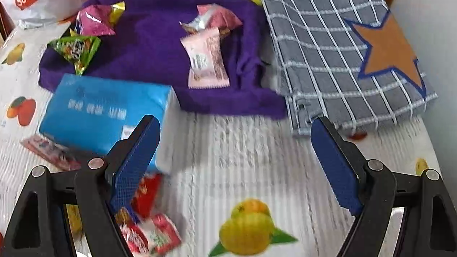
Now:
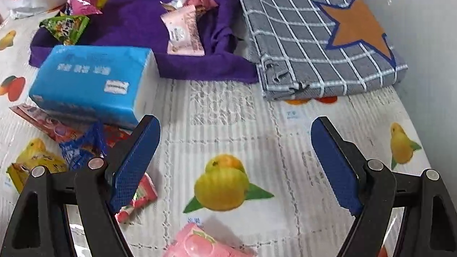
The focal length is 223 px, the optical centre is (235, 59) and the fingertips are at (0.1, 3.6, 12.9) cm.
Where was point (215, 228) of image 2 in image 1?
out of view
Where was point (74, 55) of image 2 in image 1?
[85, 89]
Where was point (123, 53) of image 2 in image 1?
[140, 93]
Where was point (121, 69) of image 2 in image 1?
[138, 112]
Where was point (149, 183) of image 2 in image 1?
[173, 229]
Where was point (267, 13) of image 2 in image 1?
[298, 38]
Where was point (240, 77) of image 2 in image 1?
[268, 111]
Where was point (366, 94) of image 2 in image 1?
[395, 127]
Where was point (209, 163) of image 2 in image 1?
[235, 208]
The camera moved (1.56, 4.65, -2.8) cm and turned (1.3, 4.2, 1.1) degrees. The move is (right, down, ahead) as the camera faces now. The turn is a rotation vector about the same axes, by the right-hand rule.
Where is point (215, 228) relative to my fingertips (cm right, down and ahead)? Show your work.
Same point in image 1: out of view, so can't triangulate
Depth by eye ≈ 16.0 cm
Right of the camera ≈ -1.8 cm
Down from the camera ≈ 15.5 cm
Offset = (right, down, depth) − fingertips = (-1.8, 15.5, 16.0) − (0.1, 3.6, 12.9) = (-1.9, 11.9, 3.1) cm
If I closed now, would that point be between the fingertips? no
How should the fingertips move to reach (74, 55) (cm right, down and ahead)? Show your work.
Same point in image 1: (85, 89)
Lens distortion: too large to triangulate
Depth by eye ≈ 21.8 cm
Right of the camera ≈ -19.5 cm
Down from the camera ≈ -0.5 cm
Offset = (right, down, depth) − fingertips = (-19.5, -0.5, 21.8) − (0.1, 3.6, 12.9) = (-19.6, -4.1, 8.9) cm
If I closed now, would that point be between the fingertips? no
